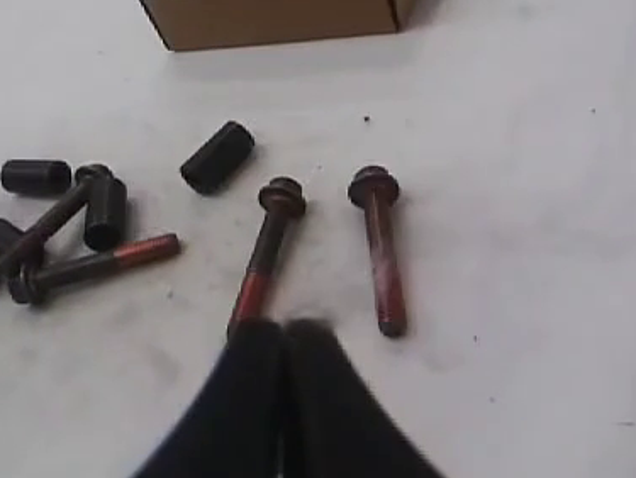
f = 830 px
Query: how far away is the point at [365, 105] from the point at [326, 375]
Options: 294 mm | 849 mm | 419 mm | 596 mm
Result: 294 mm
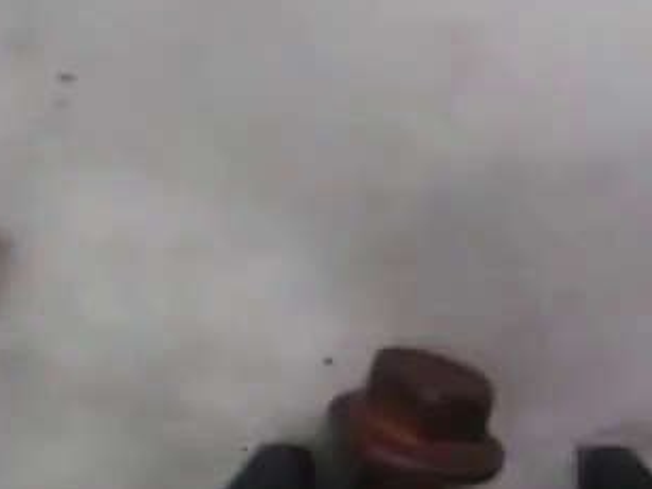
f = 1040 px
Query: how far away is the point at [212, 415] from the point at [346, 17]
Options: 31 mm | 50 mm | 80 mm | 128 mm
Result: 50 mm
